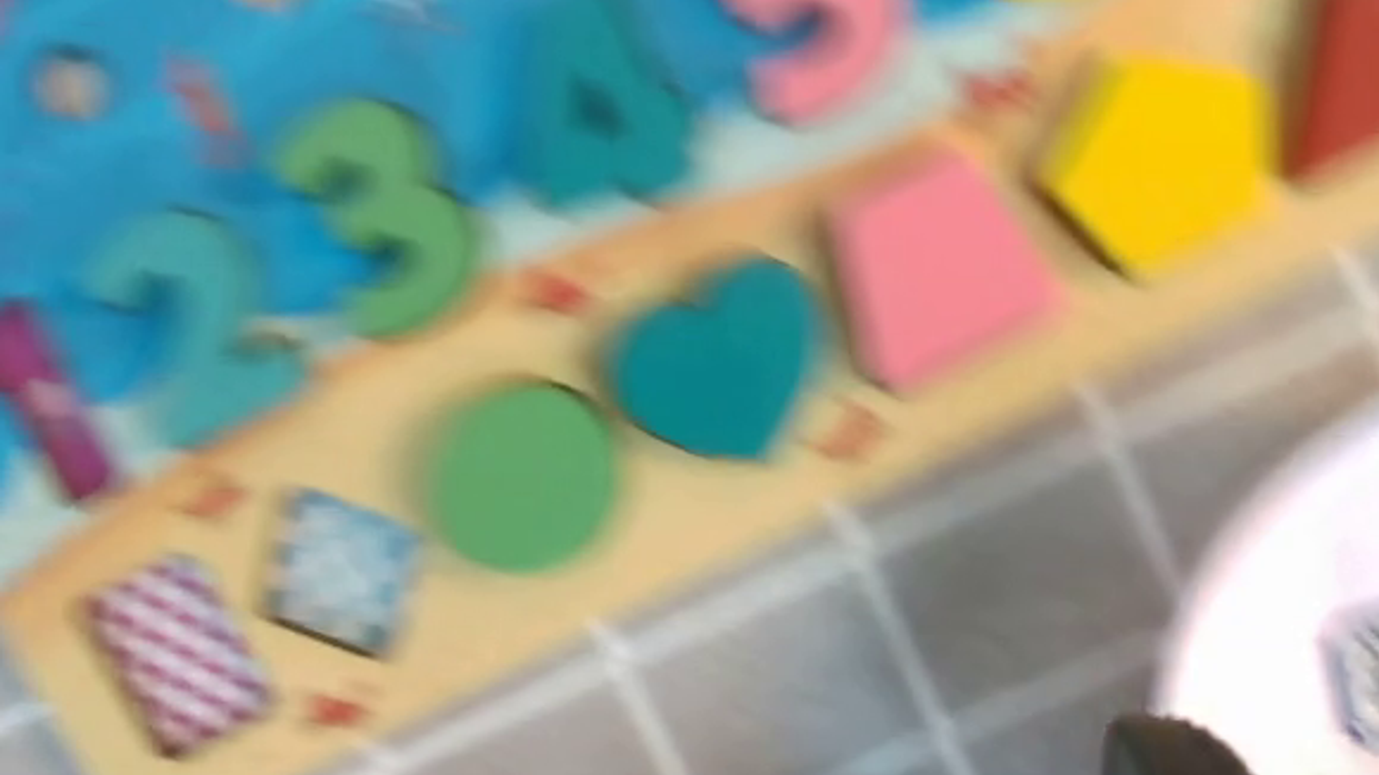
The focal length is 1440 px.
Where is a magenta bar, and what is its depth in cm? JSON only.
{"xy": [43, 398], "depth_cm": 26.4}
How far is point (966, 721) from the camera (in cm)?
26.7
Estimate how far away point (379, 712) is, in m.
0.269
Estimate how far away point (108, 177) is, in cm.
25.9
